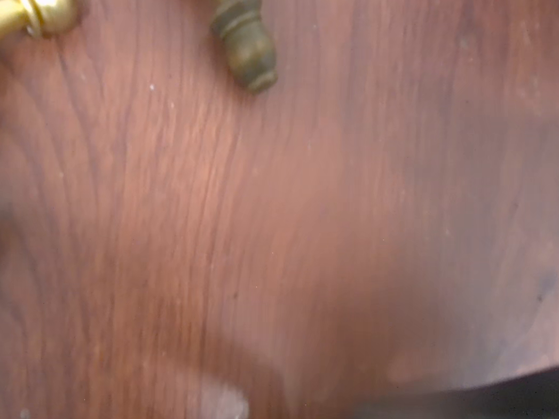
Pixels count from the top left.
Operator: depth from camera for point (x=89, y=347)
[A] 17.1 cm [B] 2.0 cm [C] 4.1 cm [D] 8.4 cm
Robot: D
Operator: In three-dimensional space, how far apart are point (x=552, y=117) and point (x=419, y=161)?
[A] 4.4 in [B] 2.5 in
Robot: B
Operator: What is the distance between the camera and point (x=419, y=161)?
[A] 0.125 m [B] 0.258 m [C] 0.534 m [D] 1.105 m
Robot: A
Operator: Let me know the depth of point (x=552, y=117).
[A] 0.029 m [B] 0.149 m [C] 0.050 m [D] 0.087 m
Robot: B
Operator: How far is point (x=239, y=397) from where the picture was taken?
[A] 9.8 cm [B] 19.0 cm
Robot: A
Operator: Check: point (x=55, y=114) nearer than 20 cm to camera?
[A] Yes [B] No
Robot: A
